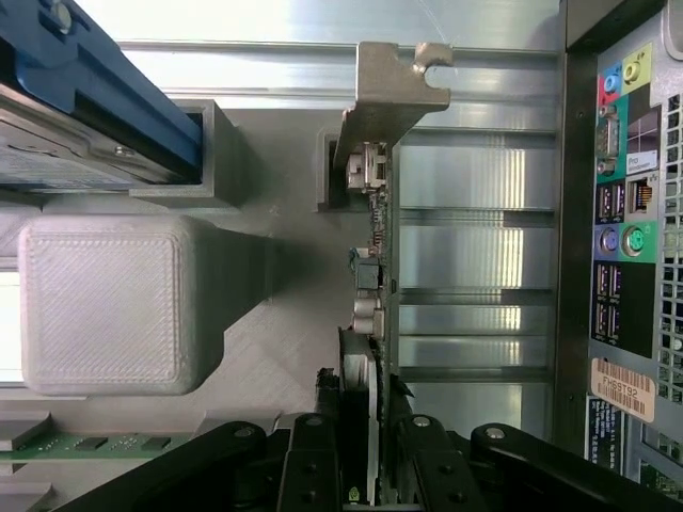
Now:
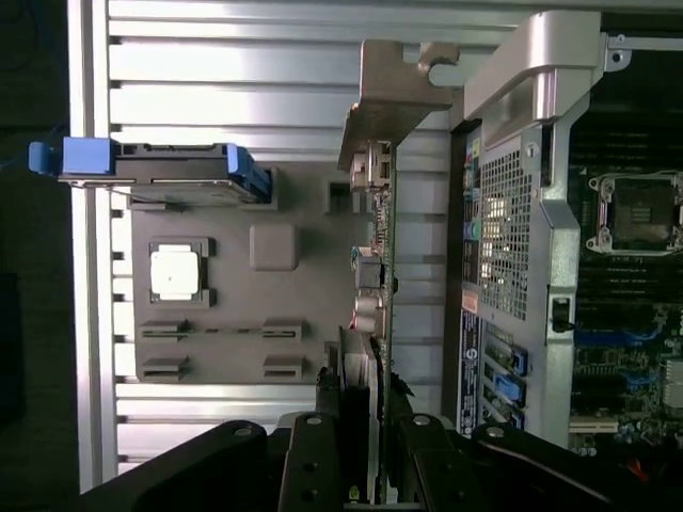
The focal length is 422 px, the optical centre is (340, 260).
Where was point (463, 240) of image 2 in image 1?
[592, 262]
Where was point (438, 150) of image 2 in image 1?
[537, 93]
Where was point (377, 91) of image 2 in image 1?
moved
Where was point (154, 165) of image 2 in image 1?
out of view
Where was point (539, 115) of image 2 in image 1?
out of view
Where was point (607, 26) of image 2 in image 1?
out of view
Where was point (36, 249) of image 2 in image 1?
out of view
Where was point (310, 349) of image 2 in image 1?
hidden
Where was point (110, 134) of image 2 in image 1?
out of view
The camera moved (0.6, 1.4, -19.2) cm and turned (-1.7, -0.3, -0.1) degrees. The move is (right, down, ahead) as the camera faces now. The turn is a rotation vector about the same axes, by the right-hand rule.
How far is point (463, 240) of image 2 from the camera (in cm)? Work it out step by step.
Match in image 1: (592, 262)
Lens distortion: small
Without the rotation = (592, 262) rotated by (1.7, 0.3, 0.1) degrees = (595, 250)
Parallax in x = 595 - 463 = 132 px
Pixels from centre = 595 - 340 = 255 px
Depth = (focal length × move right - pixels from centre × move ahead) / parallax = (422 × 0.6 - 255 × (-19.2)) / 132 = (253.2 - (-4896)) / 132 = 5149.2 / 132 = 39.0 cm
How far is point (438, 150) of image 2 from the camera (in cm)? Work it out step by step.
Match in image 1: (537, 93)
Lens distortion: small
Without the rotation = (537, 93) rotated by (1.7, 0.3, 0.1) degrees = (542, 78)
Parallax in x = 542 - 438 = 104 px
Pixels from centre = 542 - 340 = 202 px
Depth = (focal length × move right - pixels from centre × move ahead) / parallax = (422 × 0.6 - 202 × (-19.2)) / 104 = (253.2 - (-3878.4)) / 104 = 4131.6 / 104 = 39.7 cm
